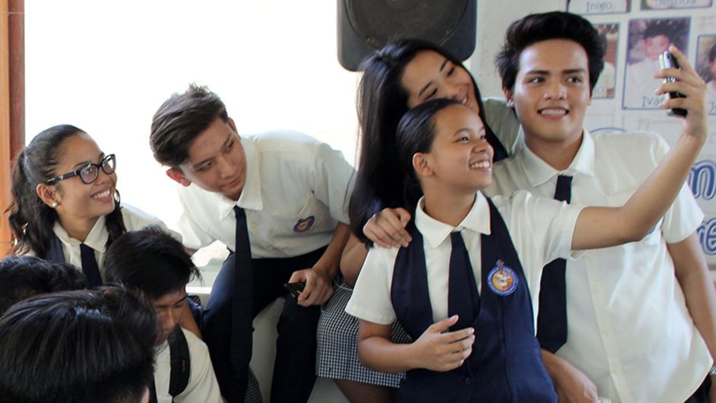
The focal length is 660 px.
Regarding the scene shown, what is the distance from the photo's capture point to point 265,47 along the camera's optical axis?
2.39m

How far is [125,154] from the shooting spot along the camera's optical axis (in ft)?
8.37

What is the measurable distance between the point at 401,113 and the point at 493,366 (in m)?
0.57

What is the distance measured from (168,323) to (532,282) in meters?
0.76

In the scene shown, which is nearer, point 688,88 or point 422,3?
point 688,88

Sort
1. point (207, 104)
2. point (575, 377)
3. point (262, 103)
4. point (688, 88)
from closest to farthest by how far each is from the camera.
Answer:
point (688, 88), point (575, 377), point (207, 104), point (262, 103)

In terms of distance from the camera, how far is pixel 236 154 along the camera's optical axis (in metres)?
1.58

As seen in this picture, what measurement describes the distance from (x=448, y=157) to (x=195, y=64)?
1.55 metres

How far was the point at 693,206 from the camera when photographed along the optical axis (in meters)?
1.32

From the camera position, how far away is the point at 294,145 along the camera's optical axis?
1756 mm

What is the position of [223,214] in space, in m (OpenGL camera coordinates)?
(-0.35, -0.03, -1.74)

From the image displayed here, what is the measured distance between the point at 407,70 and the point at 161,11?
55.6 inches

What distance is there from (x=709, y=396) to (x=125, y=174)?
2.09 metres

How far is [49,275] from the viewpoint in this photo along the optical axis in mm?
1311

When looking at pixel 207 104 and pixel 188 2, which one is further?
pixel 188 2

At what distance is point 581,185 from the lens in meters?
1.32

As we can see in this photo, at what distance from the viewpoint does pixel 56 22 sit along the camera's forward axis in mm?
2521

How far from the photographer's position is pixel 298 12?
235cm

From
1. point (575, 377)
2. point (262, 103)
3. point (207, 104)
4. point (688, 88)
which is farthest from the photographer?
point (262, 103)

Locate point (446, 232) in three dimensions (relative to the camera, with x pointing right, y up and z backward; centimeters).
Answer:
(16, -6, -120)

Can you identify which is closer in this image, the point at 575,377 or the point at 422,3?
the point at 575,377

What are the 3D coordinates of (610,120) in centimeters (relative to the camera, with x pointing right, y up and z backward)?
(73, 23, -189)

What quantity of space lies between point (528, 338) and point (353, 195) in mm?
484
